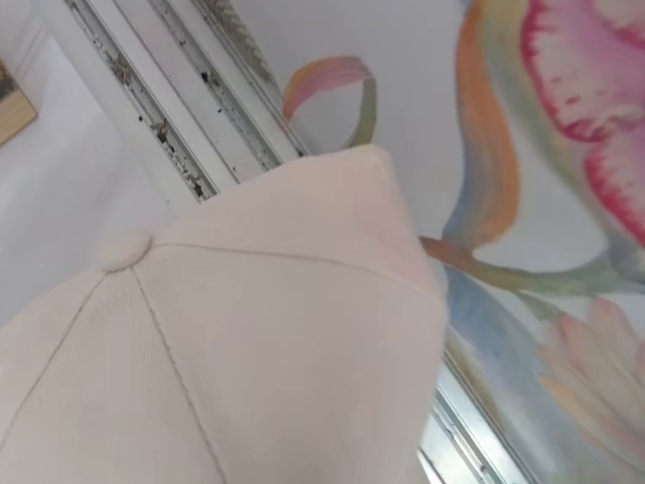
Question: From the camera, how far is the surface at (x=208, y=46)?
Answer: 25.7 cm

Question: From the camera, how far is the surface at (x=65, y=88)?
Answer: 19.7 cm

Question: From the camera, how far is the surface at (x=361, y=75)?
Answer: 20.2 cm

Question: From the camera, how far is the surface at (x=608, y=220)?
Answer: 16.1 cm

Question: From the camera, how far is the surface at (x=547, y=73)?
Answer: 14.7 cm

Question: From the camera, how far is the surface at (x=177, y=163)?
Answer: 21.8 cm

